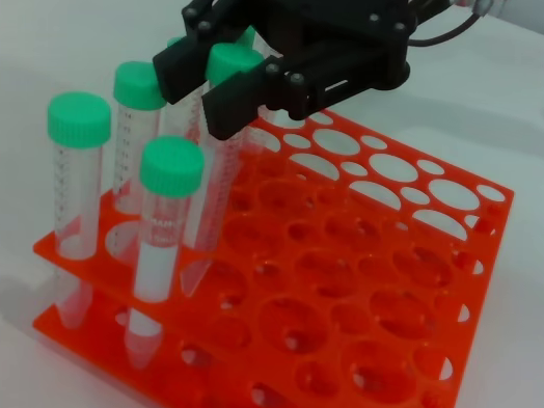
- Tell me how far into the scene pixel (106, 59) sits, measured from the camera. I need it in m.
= 0.483
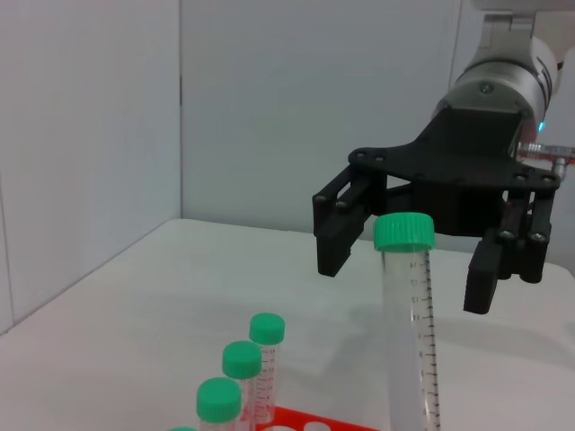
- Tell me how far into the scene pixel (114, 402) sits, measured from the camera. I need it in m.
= 0.425
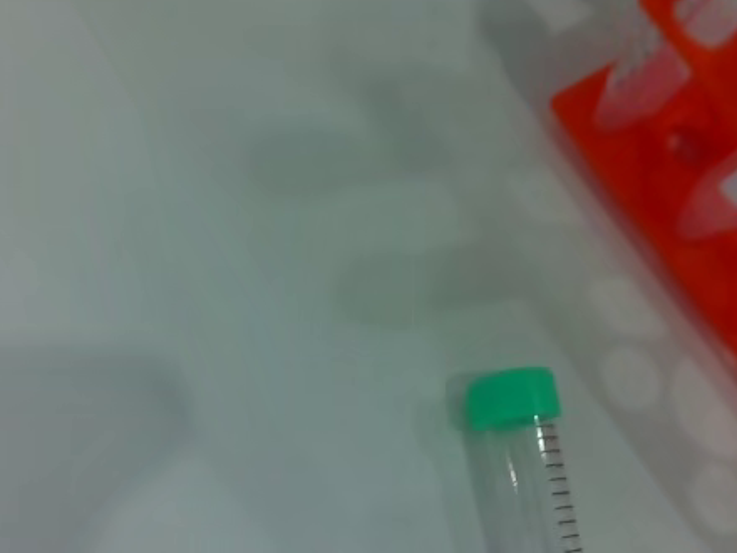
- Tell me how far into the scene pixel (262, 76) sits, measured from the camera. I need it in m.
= 0.249
